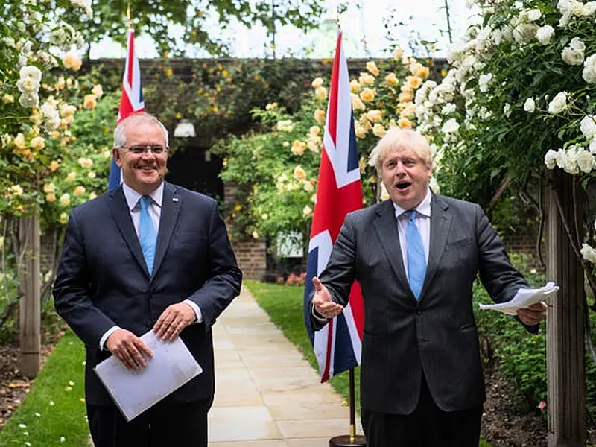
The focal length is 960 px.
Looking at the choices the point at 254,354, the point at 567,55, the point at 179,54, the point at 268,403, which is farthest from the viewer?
the point at 179,54

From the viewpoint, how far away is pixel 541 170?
446cm

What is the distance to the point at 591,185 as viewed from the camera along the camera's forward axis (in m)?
4.76

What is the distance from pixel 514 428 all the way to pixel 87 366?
126 inches

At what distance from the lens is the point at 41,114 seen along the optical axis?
4876 millimetres

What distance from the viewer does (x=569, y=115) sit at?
373 cm

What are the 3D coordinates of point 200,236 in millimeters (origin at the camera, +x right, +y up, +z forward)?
(-318, -42, 3127)

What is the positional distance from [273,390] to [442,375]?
4220 millimetres

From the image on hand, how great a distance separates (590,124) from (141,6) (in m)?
14.0

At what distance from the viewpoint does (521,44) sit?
383 centimetres

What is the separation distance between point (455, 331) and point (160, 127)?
113 centimetres

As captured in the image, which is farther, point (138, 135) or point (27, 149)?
point (27, 149)

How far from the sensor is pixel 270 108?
10305mm

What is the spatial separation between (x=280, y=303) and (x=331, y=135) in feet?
24.1

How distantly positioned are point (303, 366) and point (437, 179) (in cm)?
285

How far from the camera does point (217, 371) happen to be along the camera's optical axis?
25.7ft

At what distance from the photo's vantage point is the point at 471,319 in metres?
3.07

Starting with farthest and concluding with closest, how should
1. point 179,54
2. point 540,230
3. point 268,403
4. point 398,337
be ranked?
point 179,54
point 268,403
point 540,230
point 398,337

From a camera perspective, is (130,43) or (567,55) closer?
(567,55)

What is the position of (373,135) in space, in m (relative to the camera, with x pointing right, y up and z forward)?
(0.68, 0.80, 8.73)

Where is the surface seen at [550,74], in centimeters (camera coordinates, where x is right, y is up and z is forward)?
(101, 59, 384)

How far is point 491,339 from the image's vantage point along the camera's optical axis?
269 inches

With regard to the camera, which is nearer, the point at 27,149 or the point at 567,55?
the point at 567,55
